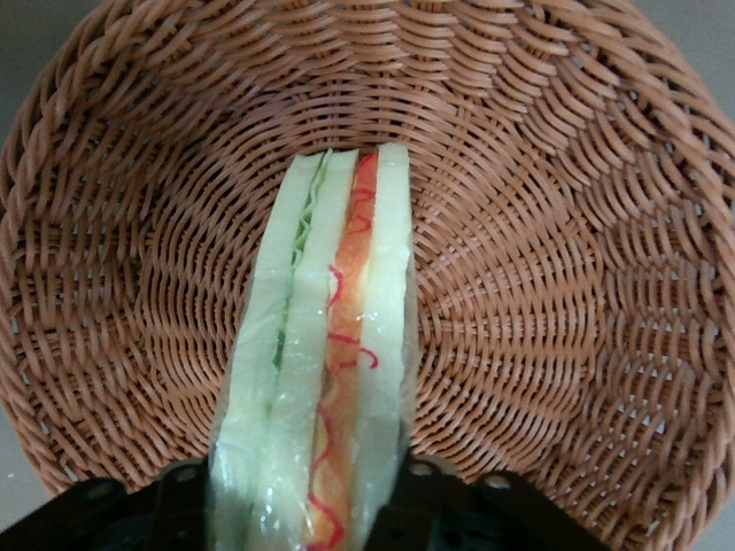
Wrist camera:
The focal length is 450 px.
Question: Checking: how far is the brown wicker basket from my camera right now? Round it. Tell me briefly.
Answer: 18 centimetres, roughly.

